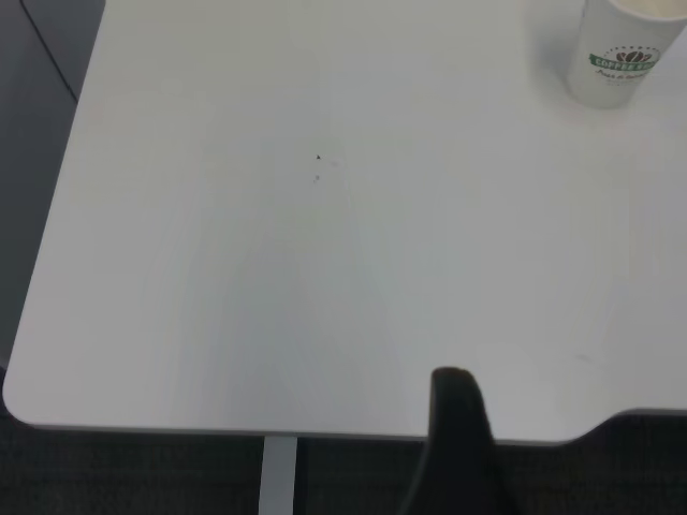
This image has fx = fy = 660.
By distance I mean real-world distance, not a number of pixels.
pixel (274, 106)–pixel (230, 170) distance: 7.6 centimetres
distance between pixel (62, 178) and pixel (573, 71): 44.4 centimetres
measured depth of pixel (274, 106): 58.7 centimetres
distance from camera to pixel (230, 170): 55.7 centimetres
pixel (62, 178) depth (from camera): 55.1 centimetres
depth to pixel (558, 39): 62.4 centimetres
